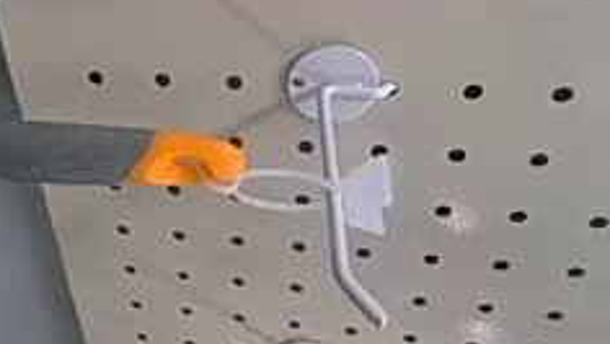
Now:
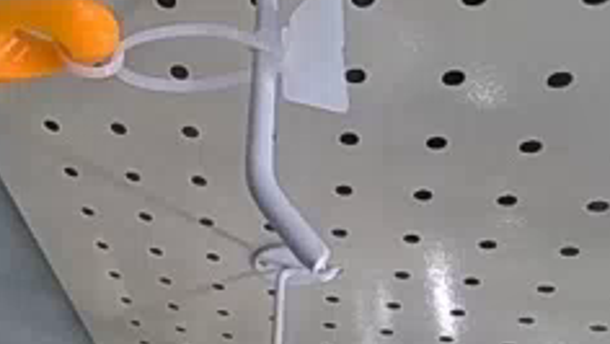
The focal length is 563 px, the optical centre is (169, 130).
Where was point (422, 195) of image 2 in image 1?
[419, 301]
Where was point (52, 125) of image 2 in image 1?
[124, 229]
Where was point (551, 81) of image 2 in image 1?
[512, 217]
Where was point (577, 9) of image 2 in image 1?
[527, 168]
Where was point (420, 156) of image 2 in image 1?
[417, 269]
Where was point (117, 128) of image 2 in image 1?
[178, 234]
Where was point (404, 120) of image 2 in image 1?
[406, 240]
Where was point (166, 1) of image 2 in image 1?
[236, 143]
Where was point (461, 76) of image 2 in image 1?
[449, 210]
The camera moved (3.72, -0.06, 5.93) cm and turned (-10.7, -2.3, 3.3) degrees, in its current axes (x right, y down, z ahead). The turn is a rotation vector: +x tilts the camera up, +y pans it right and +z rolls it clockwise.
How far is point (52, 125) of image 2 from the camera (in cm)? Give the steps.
In image 1: (124, 229)
Lens distortion: small
Without the rotation = (124, 229) rotated by (10.7, 2.3, -3.3) degrees = (150, 125)
Disparity in x = 150 - 52 = 98 px
Pixels from centre = 150 - 169 = -19 px
Depth = (focal length * move right - pixels from centre * move ahead) / disparity = (563 * 3.72 - (-19) * 5.93) / 98 = (2094.36 - (-112.67)) / 98 = 2207.03 / 98 = 22.5 cm
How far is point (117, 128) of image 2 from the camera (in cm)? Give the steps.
In image 1: (178, 234)
Lens distortion: small
Without the rotation = (178, 234) rotated by (10.7, 2.3, -3.3) degrees = (203, 126)
Disparity in x = 203 - 117 = 86 px
Pixels from centre = 203 - 169 = 34 px
Depth = (focal length * move right - pixels from centre * move ahead) / disparity = (563 * 3.72 - 34 * 5.93) / 86 = (2094.36 - 201.62) / 86 = 1892.74 / 86 = 22.0 cm
